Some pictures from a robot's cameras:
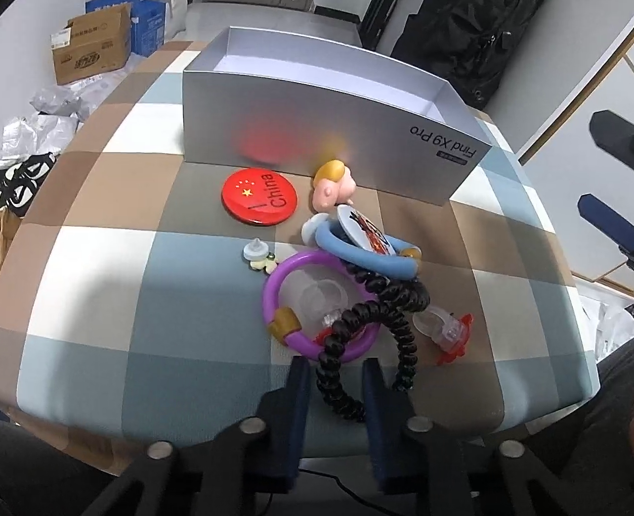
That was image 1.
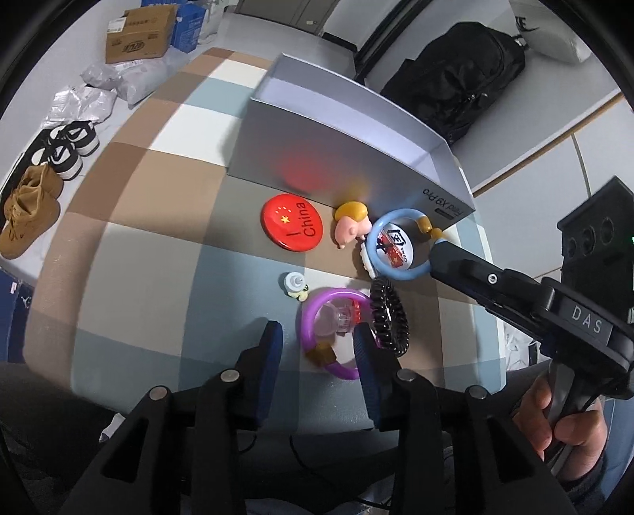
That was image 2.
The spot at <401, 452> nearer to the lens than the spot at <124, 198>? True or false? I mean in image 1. true
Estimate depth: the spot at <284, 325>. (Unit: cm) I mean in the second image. 13.3 centimetres
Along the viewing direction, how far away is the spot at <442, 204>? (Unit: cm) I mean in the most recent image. 16.4 centimetres
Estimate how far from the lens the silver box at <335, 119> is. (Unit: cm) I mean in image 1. 15.4 centimetres
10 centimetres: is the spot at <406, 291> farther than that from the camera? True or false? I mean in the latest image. true
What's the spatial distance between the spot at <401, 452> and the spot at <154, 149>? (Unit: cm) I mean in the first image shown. 20.8 centimetres
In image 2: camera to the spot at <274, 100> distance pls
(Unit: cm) 18.0 centimetres
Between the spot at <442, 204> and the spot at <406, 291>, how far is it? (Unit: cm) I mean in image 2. 7.4 centimetres
